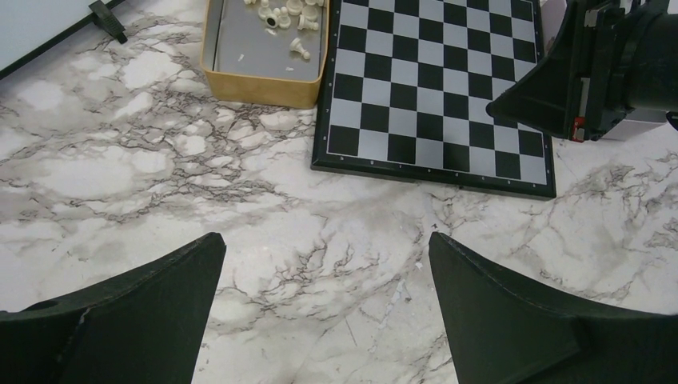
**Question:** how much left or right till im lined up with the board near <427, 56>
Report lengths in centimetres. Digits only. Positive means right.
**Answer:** +11

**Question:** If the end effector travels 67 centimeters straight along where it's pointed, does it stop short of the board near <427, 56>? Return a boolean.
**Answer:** False

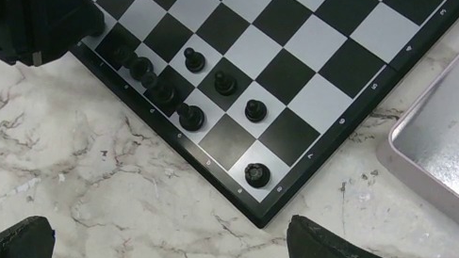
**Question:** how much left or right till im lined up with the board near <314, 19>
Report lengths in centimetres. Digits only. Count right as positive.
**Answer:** +10

